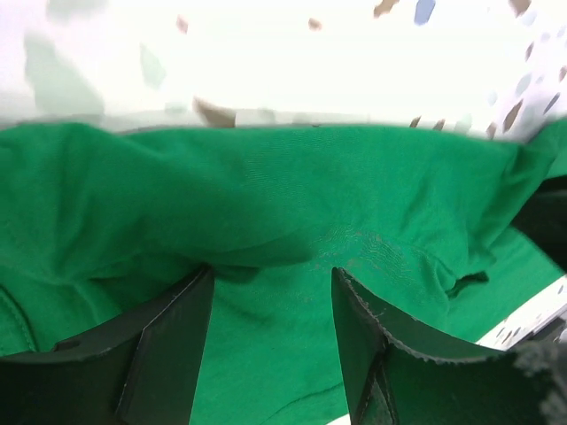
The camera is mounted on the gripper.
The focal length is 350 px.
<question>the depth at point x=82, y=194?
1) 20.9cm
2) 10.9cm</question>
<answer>2</answer>
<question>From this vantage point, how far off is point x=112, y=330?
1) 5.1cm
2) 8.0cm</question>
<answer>2</answer>
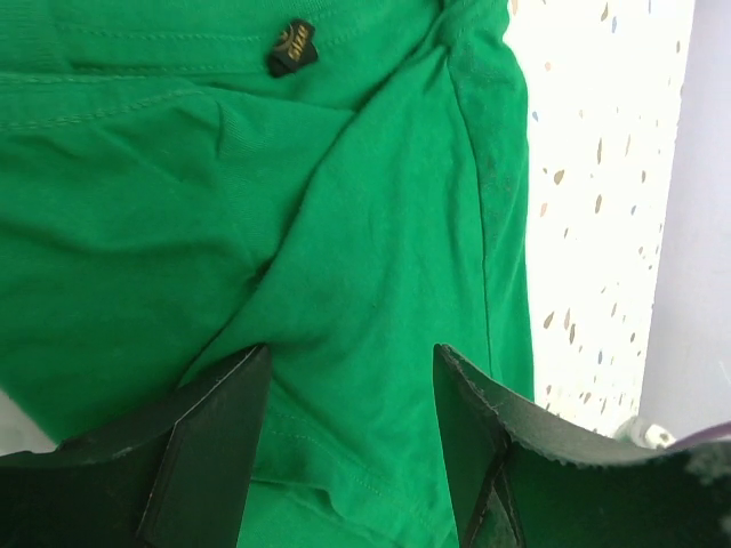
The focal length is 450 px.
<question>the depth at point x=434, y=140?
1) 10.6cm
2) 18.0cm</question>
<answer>2</answer>
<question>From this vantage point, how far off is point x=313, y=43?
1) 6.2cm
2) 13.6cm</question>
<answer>2</answer>
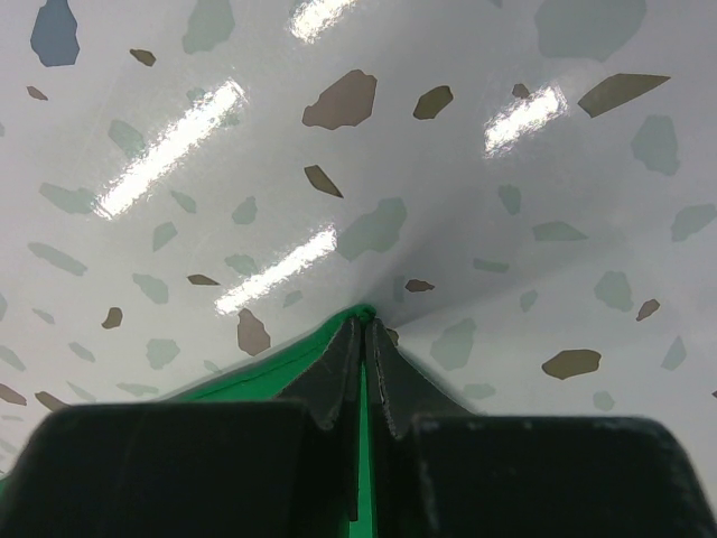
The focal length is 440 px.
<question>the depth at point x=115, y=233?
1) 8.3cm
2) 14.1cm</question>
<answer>2</answer>
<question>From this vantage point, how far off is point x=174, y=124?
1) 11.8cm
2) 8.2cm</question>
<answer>1</answer>
